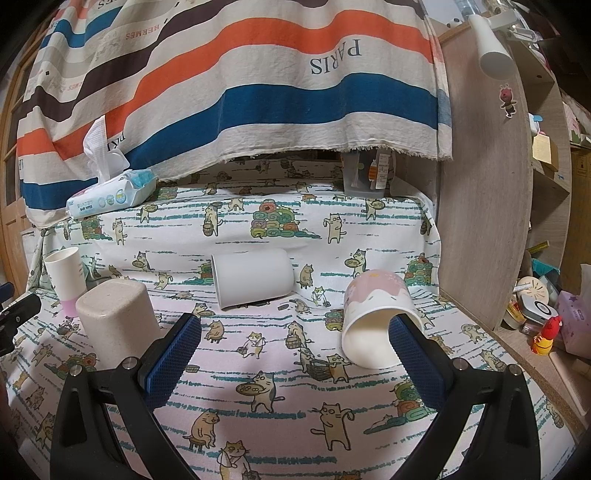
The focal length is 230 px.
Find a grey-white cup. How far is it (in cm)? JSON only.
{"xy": [253, 277], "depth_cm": 30.2}
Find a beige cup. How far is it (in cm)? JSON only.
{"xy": [116, 321], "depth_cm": 12.4}
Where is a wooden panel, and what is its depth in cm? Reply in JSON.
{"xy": [484, 222], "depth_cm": 25.0}
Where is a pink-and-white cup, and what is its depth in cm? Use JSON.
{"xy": [377, 318], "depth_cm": 24.0}
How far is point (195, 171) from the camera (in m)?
0.380
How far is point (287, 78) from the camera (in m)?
0.281
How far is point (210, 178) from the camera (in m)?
0.474
